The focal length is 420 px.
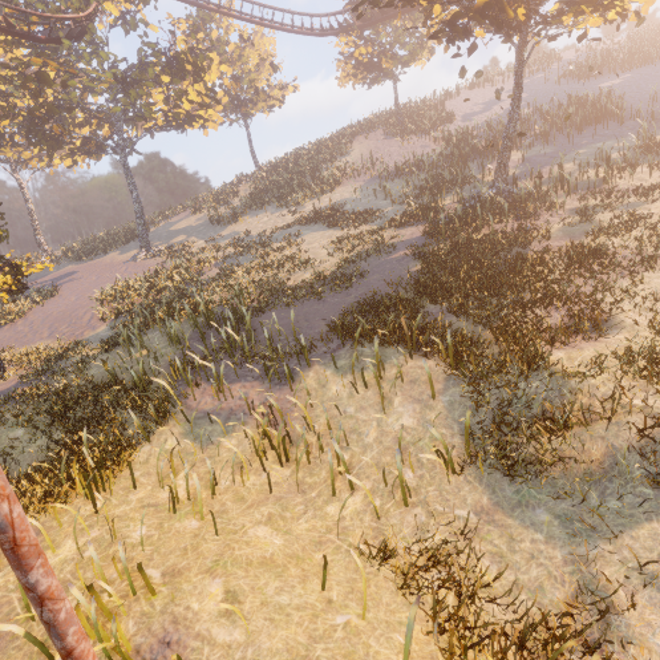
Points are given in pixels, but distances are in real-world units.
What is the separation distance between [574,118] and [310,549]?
3050 cm

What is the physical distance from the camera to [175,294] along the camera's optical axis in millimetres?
20009

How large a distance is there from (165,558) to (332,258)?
603 inches

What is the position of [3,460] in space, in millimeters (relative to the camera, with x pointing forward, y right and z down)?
(10102, -8333, 3320)

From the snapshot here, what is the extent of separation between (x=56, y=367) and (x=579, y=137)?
28648 mm

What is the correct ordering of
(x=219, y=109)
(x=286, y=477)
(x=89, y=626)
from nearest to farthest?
(x=89, y=626), (x=286, y=477), (x=219, y=109)

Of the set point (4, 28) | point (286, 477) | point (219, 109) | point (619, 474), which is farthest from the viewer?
point (219, 109)

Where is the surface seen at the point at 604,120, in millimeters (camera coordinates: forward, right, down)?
(26515, 15722, -11963)

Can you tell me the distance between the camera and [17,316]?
23.5 m

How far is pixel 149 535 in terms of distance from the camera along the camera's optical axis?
7.01 m

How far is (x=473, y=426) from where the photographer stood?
854 centimetres

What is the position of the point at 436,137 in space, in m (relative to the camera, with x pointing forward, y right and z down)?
(34.27, 7.98, -14.59)

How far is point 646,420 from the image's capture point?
6650 millimetres

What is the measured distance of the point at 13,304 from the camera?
2451 cm

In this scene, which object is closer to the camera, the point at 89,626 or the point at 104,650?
the point at 104,650

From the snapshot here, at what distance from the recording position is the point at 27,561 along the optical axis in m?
2.10

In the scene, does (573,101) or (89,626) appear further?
(573,101)

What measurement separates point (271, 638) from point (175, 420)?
620 centimetres

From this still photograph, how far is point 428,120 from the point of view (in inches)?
1595

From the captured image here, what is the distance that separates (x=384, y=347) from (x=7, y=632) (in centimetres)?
913

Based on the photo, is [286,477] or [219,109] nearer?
[286,477]

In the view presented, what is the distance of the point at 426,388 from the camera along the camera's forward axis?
31.8 feet

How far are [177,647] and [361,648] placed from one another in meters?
2.23
